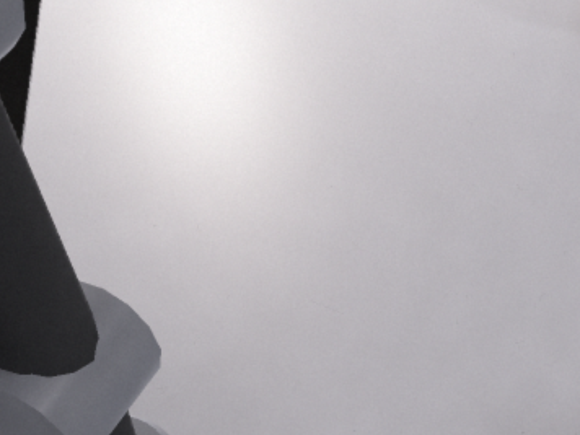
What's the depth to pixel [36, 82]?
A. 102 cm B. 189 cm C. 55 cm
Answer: A
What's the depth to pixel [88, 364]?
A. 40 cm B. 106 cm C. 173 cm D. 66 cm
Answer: D
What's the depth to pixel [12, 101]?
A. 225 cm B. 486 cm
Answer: A
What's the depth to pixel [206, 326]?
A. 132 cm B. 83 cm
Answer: B
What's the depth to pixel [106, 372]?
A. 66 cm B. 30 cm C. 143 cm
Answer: A
